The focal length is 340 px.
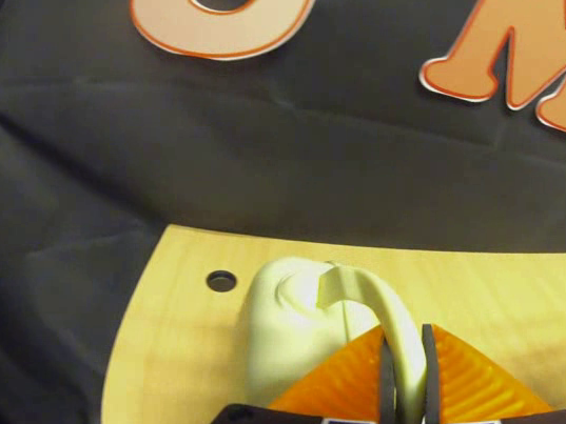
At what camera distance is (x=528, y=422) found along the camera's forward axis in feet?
0.165

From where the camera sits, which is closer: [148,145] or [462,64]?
[462,64]

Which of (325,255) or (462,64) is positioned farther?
(325,255)

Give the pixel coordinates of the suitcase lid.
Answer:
(281, 322)

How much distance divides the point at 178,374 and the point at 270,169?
0.392m

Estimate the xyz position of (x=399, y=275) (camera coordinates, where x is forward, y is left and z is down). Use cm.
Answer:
(62.8, -22.5, 14.5)

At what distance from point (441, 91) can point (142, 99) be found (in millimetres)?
453

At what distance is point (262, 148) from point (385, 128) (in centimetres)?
19.5

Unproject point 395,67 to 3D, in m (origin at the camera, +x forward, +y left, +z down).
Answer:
(0.383, -0.134, -0.214)

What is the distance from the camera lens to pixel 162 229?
0.716 meters

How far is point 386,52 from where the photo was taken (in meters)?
0.372

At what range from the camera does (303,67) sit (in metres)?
0.422

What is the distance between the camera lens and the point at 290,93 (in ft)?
1.483

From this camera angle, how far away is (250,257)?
2.163 feet

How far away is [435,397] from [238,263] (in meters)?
0.579

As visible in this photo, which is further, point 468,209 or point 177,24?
point 468,209

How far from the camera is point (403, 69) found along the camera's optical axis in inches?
15.02

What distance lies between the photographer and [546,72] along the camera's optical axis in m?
0.317
